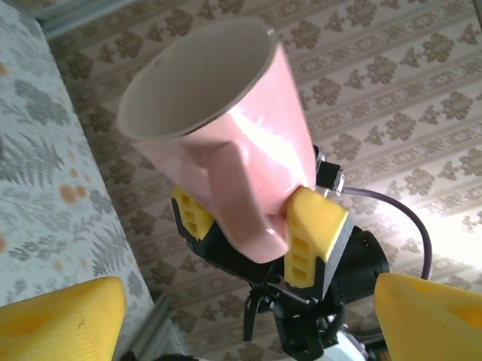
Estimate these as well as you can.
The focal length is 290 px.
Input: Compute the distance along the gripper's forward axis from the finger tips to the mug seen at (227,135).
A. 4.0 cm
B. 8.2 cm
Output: A. 4.0 cm
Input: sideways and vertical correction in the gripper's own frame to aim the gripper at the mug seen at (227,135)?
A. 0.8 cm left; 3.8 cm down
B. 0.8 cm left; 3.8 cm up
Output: B. 0.8 cm left; 3.8 cm up
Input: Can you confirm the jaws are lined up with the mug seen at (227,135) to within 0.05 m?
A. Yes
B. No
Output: A. Yes
